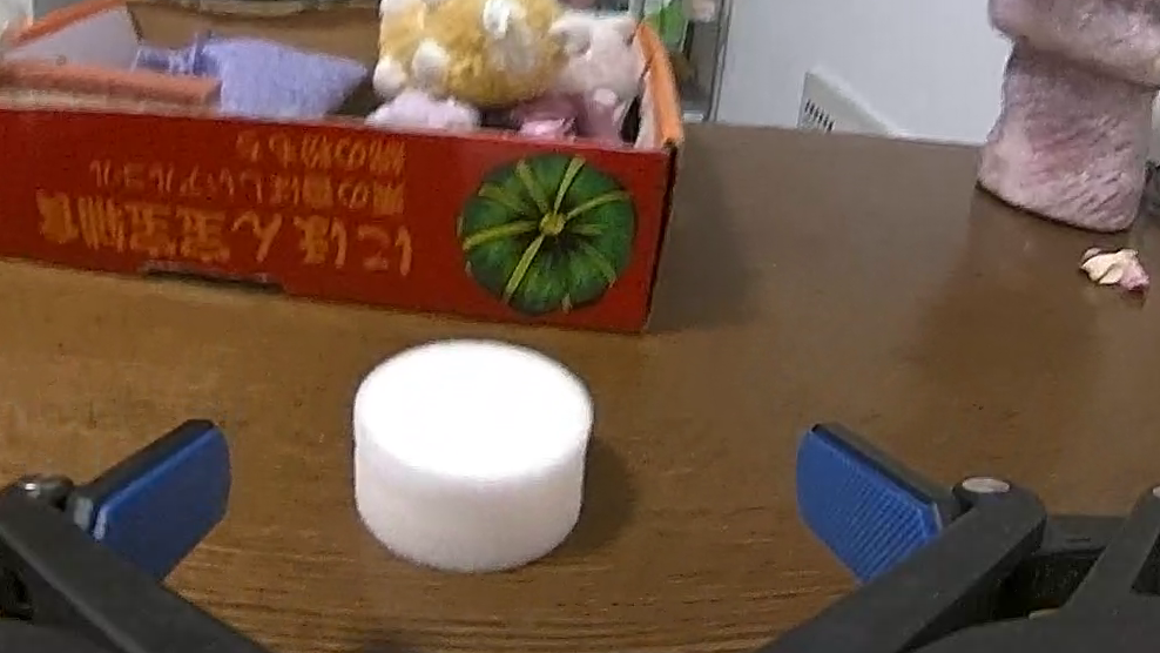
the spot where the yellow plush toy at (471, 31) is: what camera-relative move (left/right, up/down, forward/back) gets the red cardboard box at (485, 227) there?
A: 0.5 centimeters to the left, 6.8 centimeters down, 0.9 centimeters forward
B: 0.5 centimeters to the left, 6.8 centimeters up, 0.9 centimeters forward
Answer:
B
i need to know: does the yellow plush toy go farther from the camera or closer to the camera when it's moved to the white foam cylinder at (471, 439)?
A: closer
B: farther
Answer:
A
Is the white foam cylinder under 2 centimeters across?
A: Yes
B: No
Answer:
B
